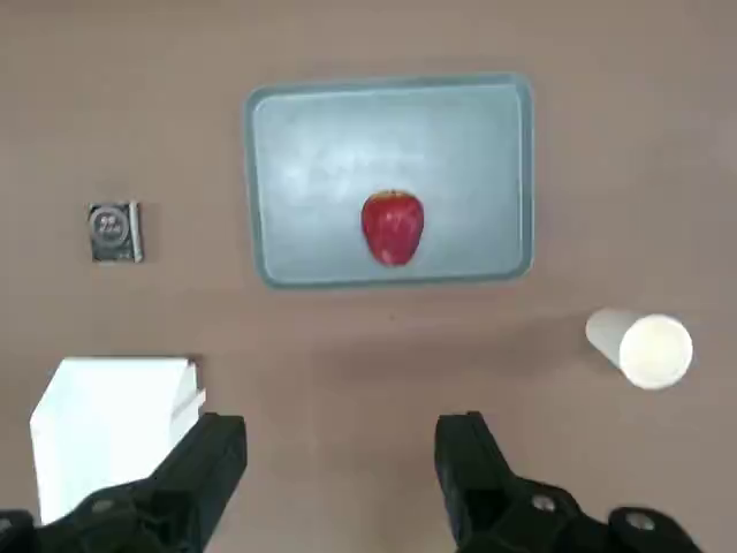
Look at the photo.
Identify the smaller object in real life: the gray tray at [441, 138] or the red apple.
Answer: red apple
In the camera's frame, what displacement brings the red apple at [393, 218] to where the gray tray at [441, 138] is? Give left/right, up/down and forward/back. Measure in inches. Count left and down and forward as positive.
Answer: -2.5, -4.2, 2.4
